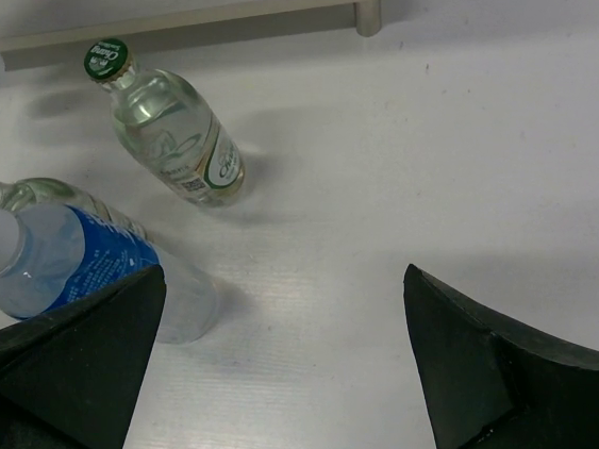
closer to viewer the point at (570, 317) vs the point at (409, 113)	The point at (570, 317)
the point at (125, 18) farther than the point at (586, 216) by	78 millimeters
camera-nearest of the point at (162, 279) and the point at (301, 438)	The point at (162, 279)
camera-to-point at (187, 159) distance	289 millimeters
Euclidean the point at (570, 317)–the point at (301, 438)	208 millimeters
